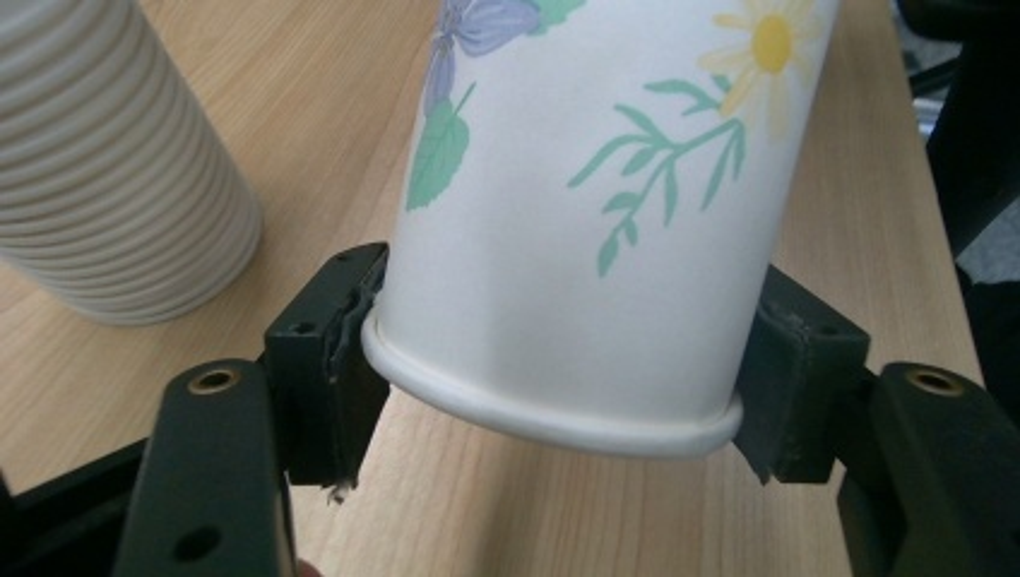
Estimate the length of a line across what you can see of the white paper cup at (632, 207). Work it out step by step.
Actual size ≈ 5.0 cm
Edge pixels: (411, 156), (772, 240)
Apparent size = √((772 - 411)² + (240 - 156)²) = 371 px
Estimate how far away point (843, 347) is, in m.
0.07
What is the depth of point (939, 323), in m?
0.18
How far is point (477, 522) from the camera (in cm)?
14.6
